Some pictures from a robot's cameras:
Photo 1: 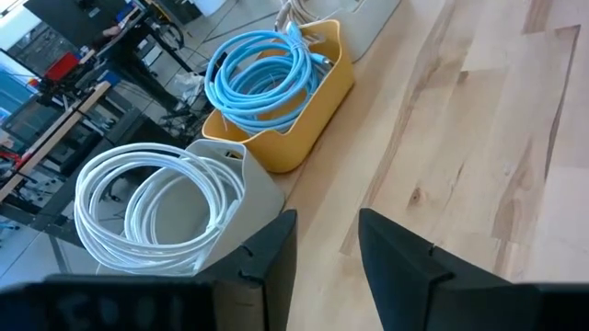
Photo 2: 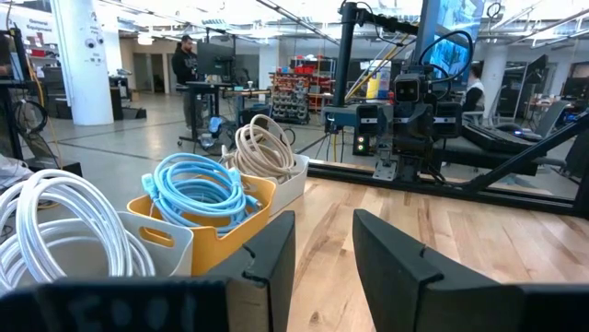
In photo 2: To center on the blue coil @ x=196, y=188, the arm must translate left.
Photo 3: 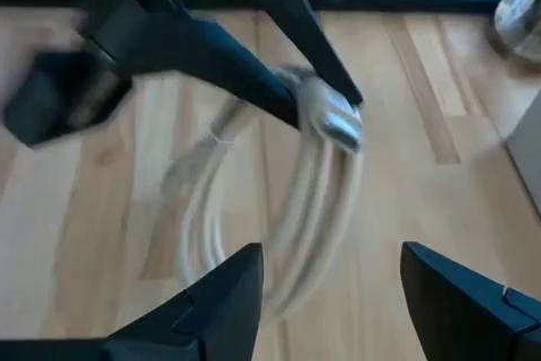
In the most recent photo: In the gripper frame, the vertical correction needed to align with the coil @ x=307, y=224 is 0.4 centimeters up.
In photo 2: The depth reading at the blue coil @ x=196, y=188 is 43.7 centimeters.
